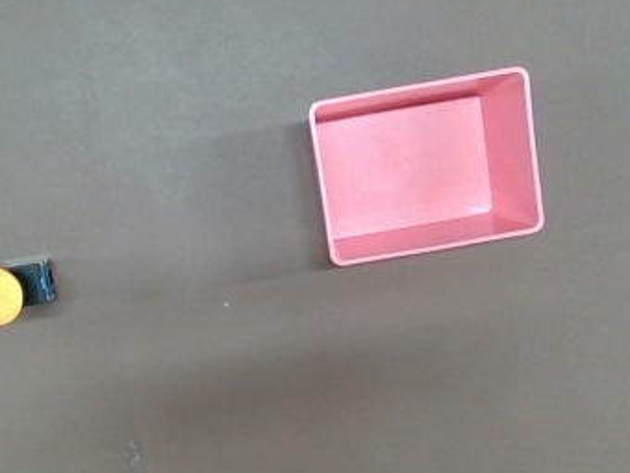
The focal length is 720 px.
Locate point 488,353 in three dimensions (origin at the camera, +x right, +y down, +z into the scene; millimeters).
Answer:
(133, 92, 573)

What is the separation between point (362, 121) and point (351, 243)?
91 millimetres

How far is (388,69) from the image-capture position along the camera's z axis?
54.4 centimetres

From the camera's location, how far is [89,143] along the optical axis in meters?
0.520

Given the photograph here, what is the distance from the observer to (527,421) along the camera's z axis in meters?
0.583

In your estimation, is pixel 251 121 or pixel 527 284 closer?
pixel 251 121

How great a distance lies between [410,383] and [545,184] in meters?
0.182

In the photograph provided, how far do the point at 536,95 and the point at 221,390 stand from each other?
324mm

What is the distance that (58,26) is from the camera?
510 millimetres

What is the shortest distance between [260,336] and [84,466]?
0.175 metres

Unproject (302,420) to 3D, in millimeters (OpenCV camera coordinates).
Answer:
(-10, 144, 560)

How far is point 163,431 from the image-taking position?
54.6cm

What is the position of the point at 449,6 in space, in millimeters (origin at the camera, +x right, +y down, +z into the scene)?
(95, -166, 545)

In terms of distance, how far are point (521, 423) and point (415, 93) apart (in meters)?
0.275

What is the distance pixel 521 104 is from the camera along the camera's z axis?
1.633 feet

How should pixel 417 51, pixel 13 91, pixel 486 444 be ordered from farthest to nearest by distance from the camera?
pixel 486 444
pixel 417 51
pixel 13 91

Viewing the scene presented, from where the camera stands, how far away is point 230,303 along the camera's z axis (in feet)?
1.785

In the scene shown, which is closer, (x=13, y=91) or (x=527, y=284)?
(x=13, y=91)

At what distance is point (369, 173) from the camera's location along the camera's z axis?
0.547m

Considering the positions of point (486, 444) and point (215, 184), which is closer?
point (215, 184)

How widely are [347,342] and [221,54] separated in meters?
0.236

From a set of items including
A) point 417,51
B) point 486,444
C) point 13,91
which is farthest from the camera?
point 486,444

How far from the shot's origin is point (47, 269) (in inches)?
20.14
